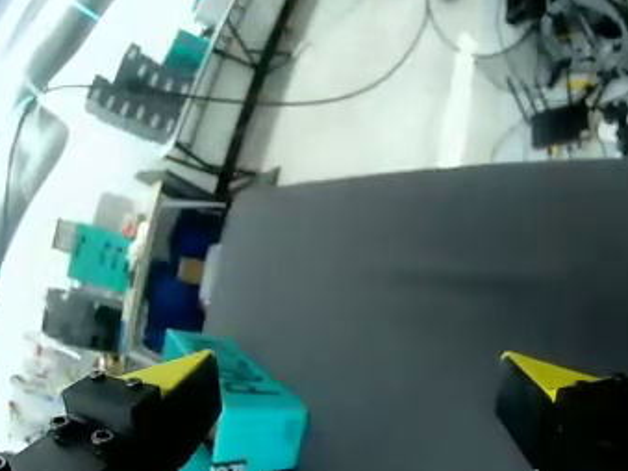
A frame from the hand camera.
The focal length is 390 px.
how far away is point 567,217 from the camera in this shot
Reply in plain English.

The estimated depth of point 567,217 from the camera is 0.346 m.

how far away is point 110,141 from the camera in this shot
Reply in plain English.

The estimated depth of point 110,141 from the camera is 2.810 m.

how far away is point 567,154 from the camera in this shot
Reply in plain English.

The estimated depth of point 567,154 from the camera is 0.946 m.

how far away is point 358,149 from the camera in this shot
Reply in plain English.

The estimated depth of point 358,149 from the camera is 2.055 m.

